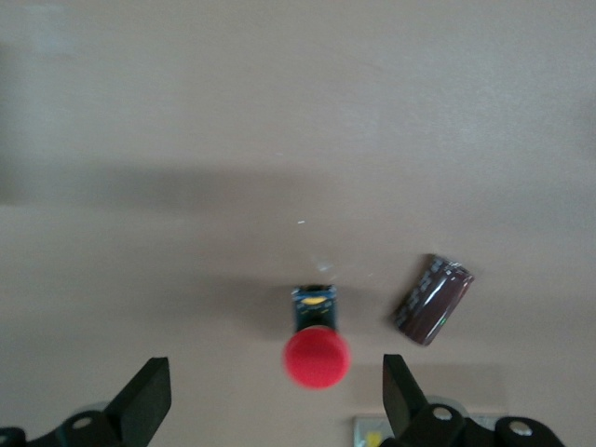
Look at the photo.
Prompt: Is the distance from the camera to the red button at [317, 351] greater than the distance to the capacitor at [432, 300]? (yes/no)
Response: no

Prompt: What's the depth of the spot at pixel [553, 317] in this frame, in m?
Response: approx. 0.274 metres

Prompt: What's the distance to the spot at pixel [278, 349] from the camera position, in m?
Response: approx. 0.284 metres

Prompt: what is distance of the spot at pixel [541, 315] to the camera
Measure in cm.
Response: approx. 27.4 centimetres

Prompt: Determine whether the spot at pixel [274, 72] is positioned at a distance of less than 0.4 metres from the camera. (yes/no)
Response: yes

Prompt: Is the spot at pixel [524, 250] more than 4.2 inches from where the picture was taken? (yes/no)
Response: yes

